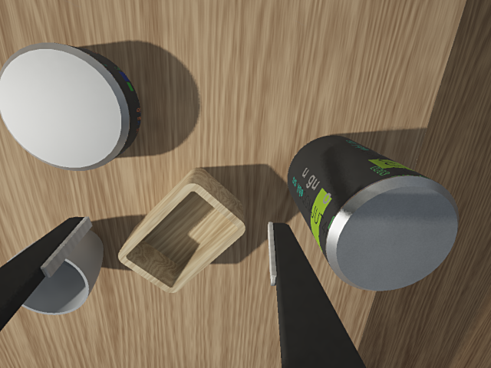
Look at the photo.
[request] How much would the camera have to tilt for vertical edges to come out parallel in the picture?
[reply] 68 degrees
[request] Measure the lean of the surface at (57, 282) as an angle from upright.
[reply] 12 degrees
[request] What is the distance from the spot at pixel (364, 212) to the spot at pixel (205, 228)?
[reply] 15 cm
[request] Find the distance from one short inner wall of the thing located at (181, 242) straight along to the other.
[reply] 8 cm
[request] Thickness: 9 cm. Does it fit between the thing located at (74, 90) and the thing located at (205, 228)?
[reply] No
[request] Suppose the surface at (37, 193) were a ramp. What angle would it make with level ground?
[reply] 0 degrees
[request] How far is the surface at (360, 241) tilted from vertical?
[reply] 90 degrees
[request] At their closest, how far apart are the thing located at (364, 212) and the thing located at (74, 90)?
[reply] 13 cm
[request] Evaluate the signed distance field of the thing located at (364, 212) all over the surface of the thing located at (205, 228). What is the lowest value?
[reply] 5 cm
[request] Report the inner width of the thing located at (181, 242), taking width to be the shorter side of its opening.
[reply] 5 cm
